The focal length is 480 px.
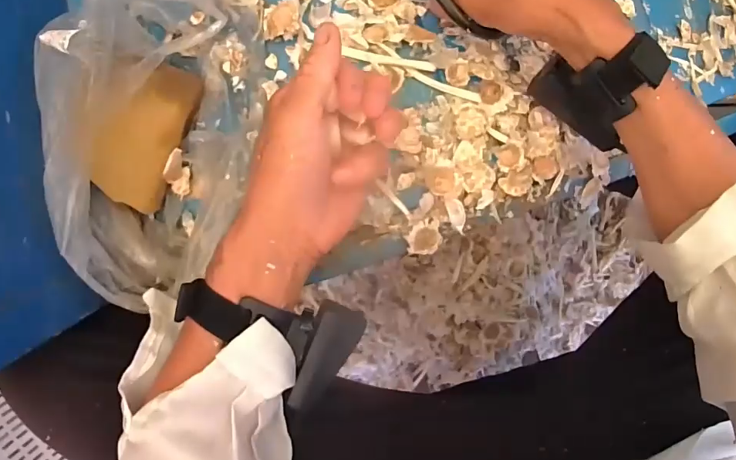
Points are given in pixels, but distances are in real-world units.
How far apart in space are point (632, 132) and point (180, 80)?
0.948 ft

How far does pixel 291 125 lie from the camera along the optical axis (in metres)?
0.232

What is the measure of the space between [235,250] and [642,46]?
0.240 m

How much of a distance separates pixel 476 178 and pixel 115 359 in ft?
0.856

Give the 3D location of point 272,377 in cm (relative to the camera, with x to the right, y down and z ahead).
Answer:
(-5.0, 8.0, 24.4)

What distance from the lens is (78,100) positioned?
0.760 ft

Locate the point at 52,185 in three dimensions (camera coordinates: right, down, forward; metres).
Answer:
(-0.175, -0.018, 0.221)

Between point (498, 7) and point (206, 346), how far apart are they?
24.5 centimetres

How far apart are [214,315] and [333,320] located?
71 mm

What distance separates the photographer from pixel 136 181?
288 millimetres

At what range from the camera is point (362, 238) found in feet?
1.089

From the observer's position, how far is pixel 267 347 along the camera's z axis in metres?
0.241

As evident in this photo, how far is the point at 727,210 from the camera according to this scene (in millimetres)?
184

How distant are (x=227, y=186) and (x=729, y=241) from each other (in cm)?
29.7

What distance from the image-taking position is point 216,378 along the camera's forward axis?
0.231m

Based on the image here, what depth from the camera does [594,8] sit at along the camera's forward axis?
212 mm

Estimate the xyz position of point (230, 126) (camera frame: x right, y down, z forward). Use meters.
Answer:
(-0.096, -0.070, 0.315)

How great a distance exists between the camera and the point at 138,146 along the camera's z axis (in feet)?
0.939
